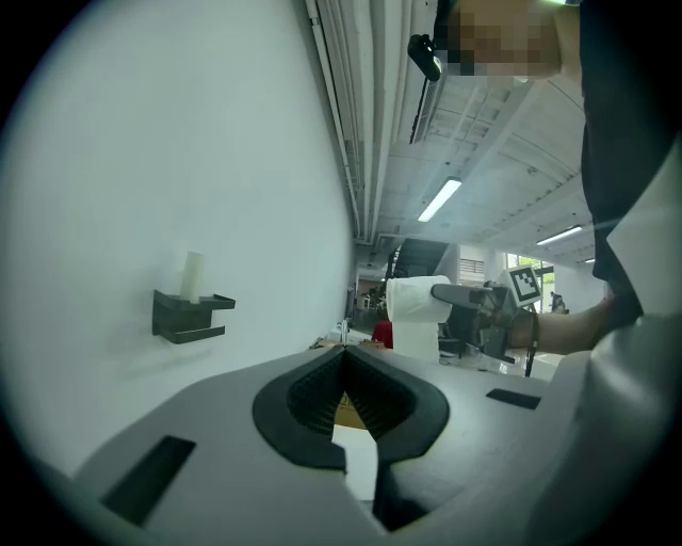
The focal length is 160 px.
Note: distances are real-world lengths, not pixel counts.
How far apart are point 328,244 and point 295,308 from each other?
3.191 feet

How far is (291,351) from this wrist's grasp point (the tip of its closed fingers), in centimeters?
112.4

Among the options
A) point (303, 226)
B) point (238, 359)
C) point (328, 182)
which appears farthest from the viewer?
point (328, 182)

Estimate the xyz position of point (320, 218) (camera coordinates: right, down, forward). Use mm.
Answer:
(-202, -472, 1416)

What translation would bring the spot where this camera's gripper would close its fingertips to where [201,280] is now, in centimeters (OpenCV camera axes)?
(-39.0, -2.3, 24.6)

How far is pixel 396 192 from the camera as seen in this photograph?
2832 mm

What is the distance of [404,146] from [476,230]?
10.321 feet

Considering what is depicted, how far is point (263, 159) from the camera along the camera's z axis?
0.534m

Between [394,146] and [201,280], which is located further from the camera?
[394,146]

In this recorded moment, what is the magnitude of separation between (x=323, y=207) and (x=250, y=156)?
3.441 ft

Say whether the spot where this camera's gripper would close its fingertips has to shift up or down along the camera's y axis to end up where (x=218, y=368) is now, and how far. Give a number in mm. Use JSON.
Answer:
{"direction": "down", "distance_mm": 277}

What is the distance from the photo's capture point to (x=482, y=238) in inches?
144.83

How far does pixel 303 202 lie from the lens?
3.287 feet

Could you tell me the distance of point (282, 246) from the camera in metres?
0.817

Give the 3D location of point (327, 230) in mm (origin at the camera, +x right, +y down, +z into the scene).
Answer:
(-164, -435, 1752)

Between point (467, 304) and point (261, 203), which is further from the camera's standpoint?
point (261, 203)

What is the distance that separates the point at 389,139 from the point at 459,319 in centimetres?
173.2

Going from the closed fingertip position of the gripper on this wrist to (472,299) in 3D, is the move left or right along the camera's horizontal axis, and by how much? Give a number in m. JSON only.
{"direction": "right", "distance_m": 0.199}

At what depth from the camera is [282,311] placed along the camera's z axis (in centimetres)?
88.4

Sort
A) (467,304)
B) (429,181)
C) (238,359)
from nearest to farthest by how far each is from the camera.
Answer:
(467,304)
(238,359)
(429,181)

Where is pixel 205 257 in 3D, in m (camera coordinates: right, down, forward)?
(-0.376, -0.034, 0.363)

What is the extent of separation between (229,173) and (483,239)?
5.566m

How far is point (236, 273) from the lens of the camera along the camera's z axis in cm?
49.6

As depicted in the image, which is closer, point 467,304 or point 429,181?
point 467,304

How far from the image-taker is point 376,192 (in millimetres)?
2280

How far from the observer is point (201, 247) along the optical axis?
0.348 m

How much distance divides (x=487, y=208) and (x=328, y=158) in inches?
128.61
